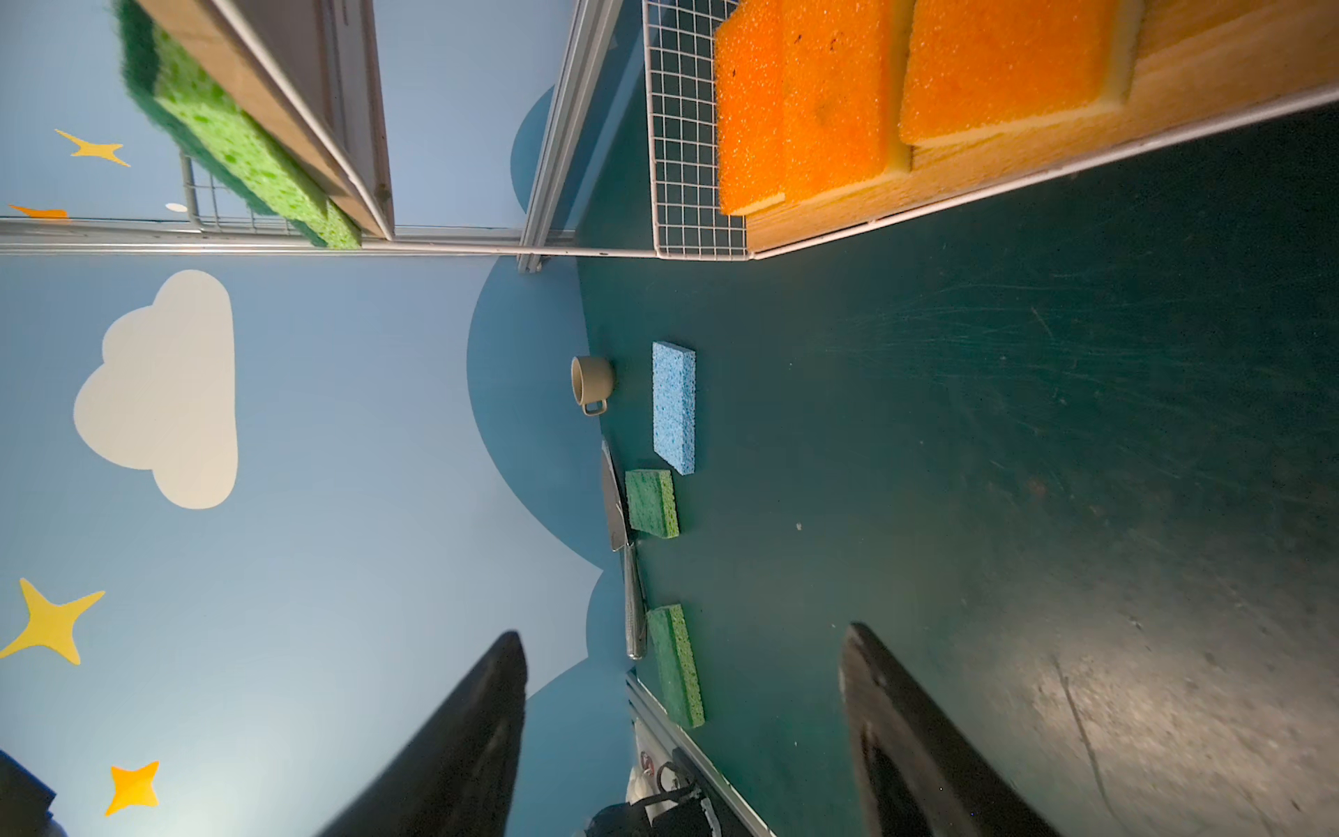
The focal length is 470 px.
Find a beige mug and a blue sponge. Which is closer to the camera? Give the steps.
Beige mug: at (593, 373), depth ≈ 68.3 cm
Blue sponge: at (671, 358), depth ≈ 47.9 cm
Compare the depths: 47.9 < 68.3
Closer to the camera: blue sponge
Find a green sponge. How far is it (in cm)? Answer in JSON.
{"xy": [653, 515], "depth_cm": 55.4}
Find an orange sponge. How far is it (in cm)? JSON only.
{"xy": [1011, 65], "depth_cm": 16.2}
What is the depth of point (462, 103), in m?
0.54
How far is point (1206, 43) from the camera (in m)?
0.13
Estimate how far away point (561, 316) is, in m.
0.86
